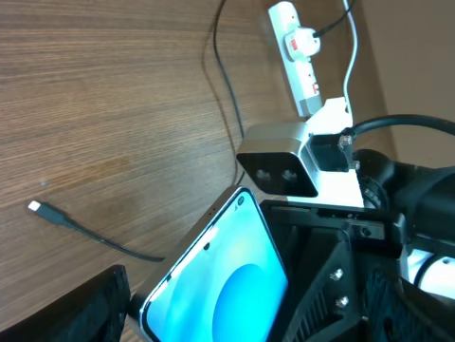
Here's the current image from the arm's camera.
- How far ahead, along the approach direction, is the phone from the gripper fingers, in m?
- 0.012 metres
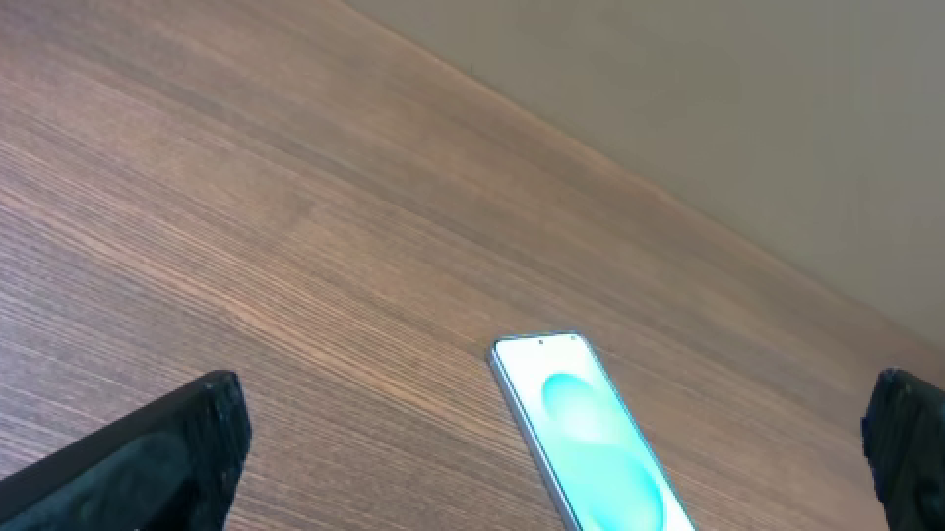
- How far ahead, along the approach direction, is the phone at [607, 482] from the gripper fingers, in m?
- 0.145 metres
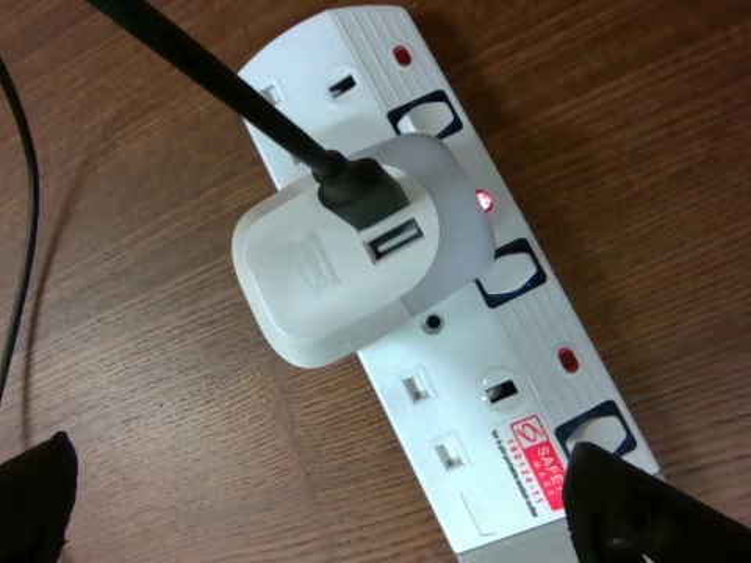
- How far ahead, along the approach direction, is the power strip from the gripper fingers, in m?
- 0.054 metres
